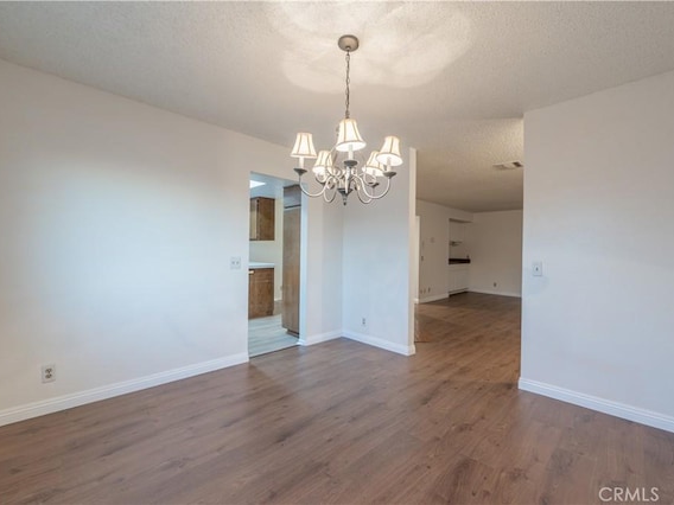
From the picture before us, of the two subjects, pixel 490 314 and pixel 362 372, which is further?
pixel 490 314

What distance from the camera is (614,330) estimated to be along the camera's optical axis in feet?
7.59

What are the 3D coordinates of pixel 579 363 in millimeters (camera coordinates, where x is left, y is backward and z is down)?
(-1947, -2469, 887)

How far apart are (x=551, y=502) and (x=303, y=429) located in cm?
143

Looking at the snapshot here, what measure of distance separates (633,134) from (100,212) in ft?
13.4

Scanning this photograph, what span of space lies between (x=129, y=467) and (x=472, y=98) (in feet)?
11.2

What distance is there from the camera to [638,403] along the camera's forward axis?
2204mm

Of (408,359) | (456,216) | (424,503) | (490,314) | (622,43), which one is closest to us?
(424,503)

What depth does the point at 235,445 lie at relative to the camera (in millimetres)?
2014

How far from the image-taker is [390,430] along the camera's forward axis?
7.02 feet

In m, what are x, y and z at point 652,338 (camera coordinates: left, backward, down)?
(-2.23, -2.16, 0.61)

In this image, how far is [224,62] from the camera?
7.08 ft

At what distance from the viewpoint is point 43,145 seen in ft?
7.87

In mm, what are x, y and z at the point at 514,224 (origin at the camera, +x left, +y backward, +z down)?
(-4884, -8537, -768)

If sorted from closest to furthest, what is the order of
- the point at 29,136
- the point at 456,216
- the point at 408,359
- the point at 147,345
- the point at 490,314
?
the point at 29,136, the point at 147,345, the point at 408,359, the point at 490,314, the point at 456,216

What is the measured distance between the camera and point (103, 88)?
2589 millimetres

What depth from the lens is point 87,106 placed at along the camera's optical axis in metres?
2.58

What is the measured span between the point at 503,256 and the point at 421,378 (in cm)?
697

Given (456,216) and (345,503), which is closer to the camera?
(345,503)

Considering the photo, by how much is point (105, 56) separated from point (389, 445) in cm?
313

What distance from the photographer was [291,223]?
4.40 meters

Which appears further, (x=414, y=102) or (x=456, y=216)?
(x=456, y=216)

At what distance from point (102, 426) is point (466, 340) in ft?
13.0
